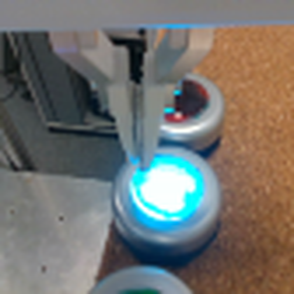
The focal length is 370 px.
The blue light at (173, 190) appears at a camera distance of 21.3 cm.
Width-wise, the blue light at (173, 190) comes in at 4.1 cm.
